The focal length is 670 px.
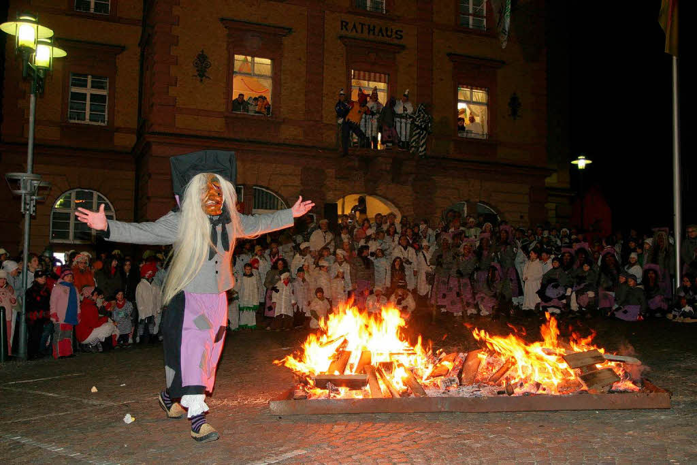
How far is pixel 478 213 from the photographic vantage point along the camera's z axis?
21.6m

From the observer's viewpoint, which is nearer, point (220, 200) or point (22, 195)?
point (220, 200)

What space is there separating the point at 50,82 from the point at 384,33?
11032 mm

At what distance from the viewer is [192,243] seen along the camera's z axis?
555 cm

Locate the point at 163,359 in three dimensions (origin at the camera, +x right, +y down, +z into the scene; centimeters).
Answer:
(-284, 194, 1017)

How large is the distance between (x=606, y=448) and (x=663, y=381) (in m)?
3.00

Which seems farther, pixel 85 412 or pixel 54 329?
pixel 54 329

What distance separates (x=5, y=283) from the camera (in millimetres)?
11000

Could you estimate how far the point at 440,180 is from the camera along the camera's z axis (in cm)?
2225

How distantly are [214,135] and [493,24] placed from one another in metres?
10.8

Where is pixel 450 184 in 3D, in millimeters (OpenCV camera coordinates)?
(3428, -1628, 22406)

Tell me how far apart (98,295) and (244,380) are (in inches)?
206

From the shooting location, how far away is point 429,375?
269 inches

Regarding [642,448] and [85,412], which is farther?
[85,412]

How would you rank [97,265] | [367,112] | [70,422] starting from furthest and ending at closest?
[367,112] > [97,265] > [70,422]

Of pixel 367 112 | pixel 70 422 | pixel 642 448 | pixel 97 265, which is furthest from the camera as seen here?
pixel 367 112

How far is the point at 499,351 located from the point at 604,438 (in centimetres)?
211

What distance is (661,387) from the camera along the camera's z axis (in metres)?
7.08

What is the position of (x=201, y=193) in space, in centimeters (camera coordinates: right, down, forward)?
(-126, -34, 568)

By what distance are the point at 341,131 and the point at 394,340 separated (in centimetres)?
1339

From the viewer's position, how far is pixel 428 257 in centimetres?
1611

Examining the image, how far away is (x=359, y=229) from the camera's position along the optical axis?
17.0 m

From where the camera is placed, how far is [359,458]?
186 inches
